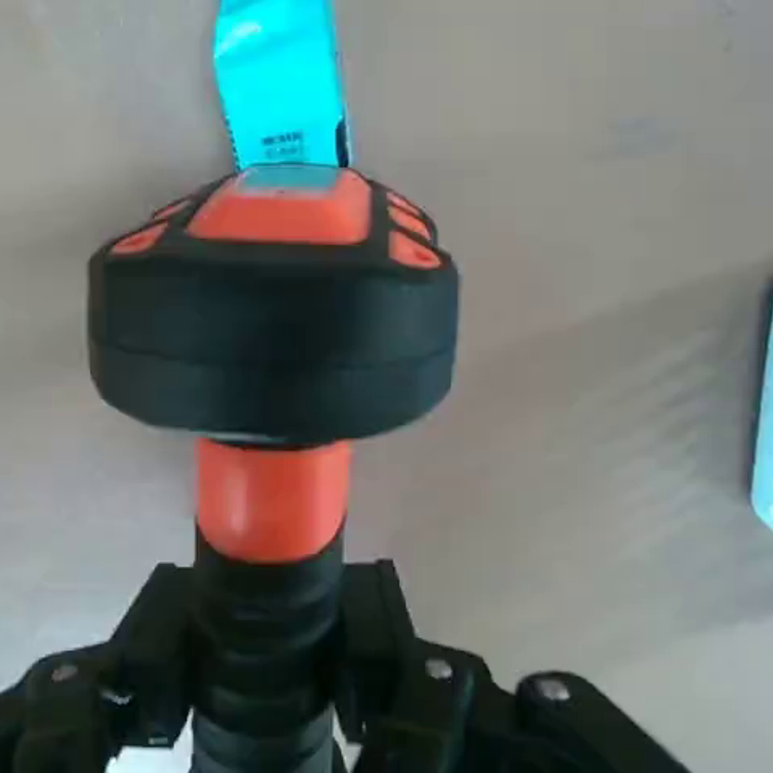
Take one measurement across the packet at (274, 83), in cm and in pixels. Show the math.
Actual span ≈ 3.6 cm
Edge pixels: (217, 91), (339, 76)
Span in the image = sqrt((339 - 217)^2 + (91 - 76)^2) = 123 px
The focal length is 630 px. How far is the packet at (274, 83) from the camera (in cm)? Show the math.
Depth = focal length * actual span / span in the image = 630 * 3.6 / 123 = 18.4 cm
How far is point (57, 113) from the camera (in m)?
0.211
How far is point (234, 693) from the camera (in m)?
0.111
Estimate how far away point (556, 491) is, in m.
0.334
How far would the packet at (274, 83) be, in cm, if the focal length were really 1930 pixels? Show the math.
Depth = focal length * actual span / span in the image = 1930 * 3.6 / 123 = 56.5 cm
